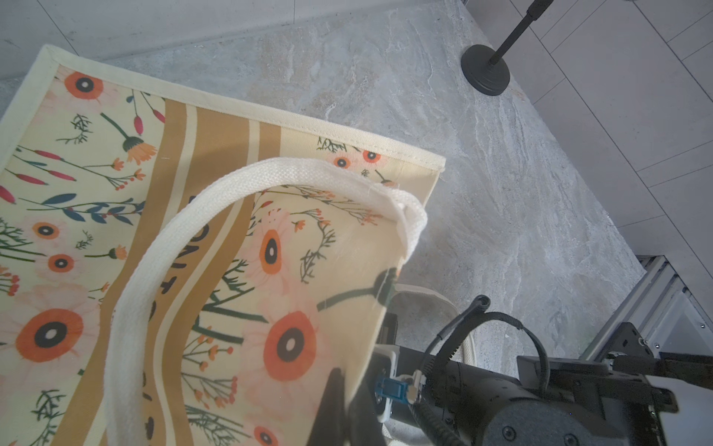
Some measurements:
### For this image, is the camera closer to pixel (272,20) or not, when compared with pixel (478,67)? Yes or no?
Yes.

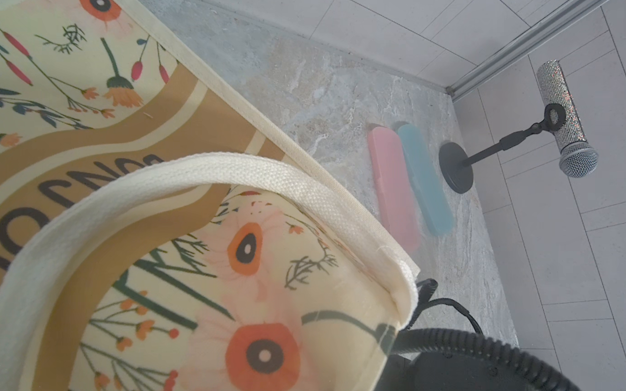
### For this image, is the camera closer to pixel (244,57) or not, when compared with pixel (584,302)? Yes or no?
Yes.

